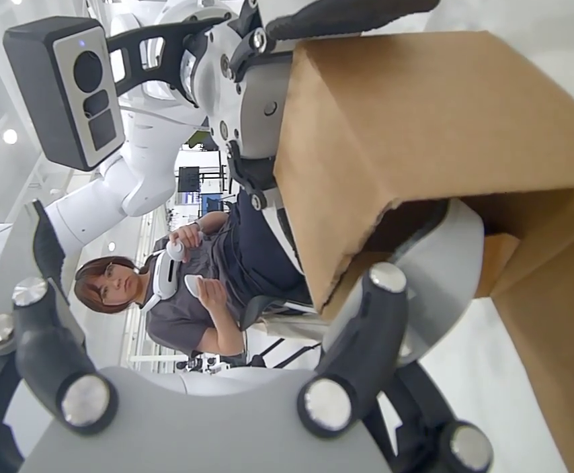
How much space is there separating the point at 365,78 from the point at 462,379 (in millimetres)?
157

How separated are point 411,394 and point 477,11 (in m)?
0.147

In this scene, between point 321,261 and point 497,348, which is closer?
point 321,261

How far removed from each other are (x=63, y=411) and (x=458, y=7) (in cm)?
19.7

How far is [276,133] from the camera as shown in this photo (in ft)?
0.539

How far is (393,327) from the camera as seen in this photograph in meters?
0.076

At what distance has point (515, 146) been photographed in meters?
0.090

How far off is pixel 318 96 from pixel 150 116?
0.261 m

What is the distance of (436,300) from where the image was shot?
8.6 centimetres

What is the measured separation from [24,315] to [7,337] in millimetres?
10

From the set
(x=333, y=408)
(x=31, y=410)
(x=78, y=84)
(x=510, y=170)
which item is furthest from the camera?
(x=31, y=410)

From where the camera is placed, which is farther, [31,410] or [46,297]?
[31,410]

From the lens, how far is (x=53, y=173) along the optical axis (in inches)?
196.41

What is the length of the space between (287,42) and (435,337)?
105 mm

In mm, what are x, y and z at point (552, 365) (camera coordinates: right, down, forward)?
(87, 42, 123)

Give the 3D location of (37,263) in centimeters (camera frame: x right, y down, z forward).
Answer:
(-7.1, 0.9, 8.1)

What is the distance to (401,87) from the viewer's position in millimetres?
99

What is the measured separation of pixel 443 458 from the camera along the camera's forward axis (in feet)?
0.252

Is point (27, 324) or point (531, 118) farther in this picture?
point (531, 118)

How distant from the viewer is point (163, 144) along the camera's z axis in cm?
36.3

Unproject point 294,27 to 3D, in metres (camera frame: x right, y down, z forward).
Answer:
(0.003, -0.065, 0.093)

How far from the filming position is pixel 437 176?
82 millimetres

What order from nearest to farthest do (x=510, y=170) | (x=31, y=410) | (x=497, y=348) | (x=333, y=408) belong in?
(x=333, y=408)
(x=510, y=170)
(x=497, y=348)
(x=31, y=410)
